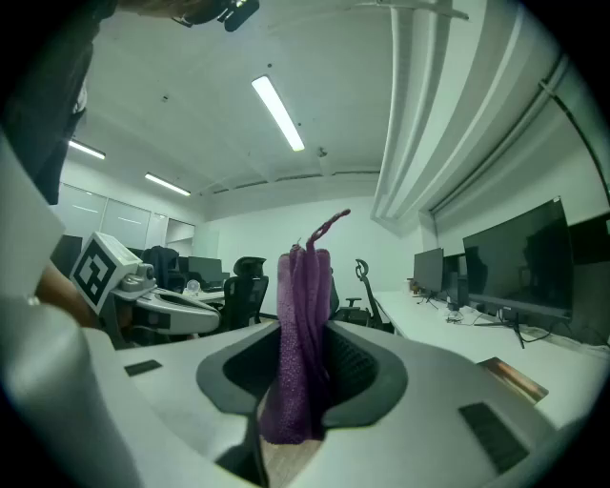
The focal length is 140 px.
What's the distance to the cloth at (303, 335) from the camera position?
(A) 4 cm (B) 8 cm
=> (B) 8 cm
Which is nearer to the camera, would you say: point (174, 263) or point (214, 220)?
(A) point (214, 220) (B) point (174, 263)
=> (B) point (174, 263)
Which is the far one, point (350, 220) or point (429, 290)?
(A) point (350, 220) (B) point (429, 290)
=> (A) point (350, 220)
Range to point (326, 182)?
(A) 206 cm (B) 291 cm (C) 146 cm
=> (B) 291 cm
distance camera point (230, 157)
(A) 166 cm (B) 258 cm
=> (B) 258 cm
